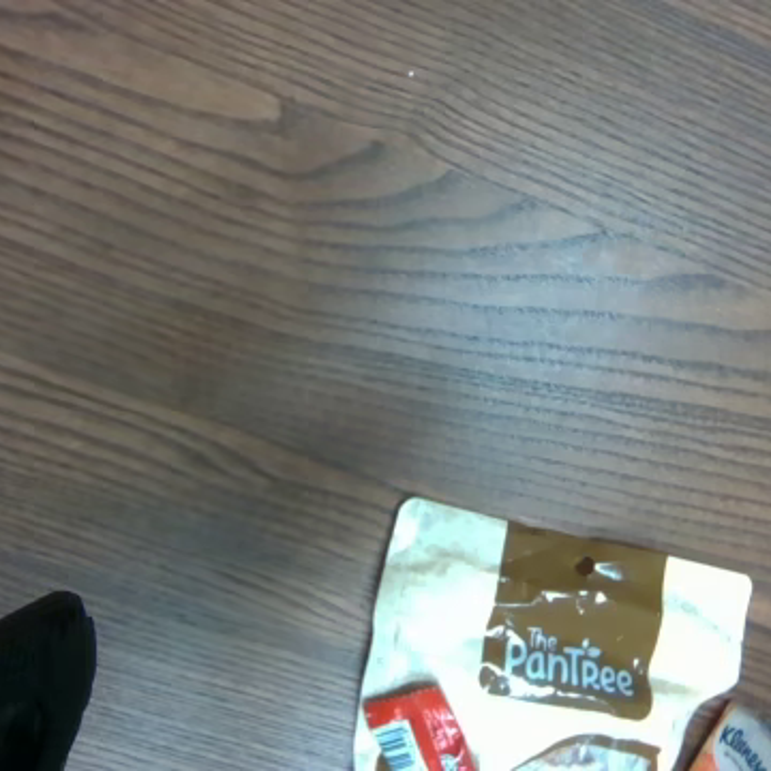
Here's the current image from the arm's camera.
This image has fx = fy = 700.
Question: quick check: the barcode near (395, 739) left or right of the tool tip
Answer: Left.

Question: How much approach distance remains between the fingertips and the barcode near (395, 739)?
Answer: 10.7 centimeters.

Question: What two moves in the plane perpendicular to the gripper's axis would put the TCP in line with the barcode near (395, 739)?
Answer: Left: 2.0 centimeters, then down: 16.5 centimeters.

